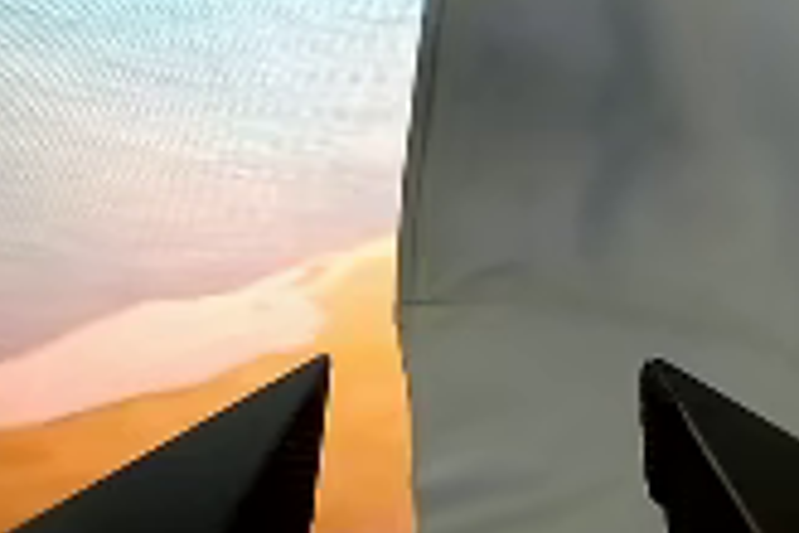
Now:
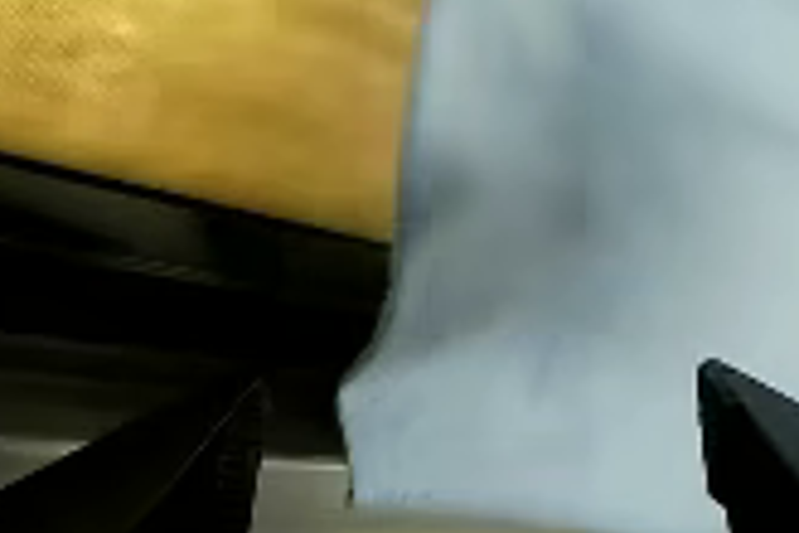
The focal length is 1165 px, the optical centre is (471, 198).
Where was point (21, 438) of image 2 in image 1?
out of view
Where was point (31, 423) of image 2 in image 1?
out of view
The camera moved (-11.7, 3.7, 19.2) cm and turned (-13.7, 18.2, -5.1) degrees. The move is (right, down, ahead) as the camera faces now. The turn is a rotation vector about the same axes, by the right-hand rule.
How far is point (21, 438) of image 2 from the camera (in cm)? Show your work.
Match in image 1: out of view, so can't triangulate
Depth by eye ~ 17.4 cm
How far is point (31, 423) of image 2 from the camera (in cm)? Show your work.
Match in image 1: out of view, so can't triangulate
Depth by eye ~ 17.6 cm
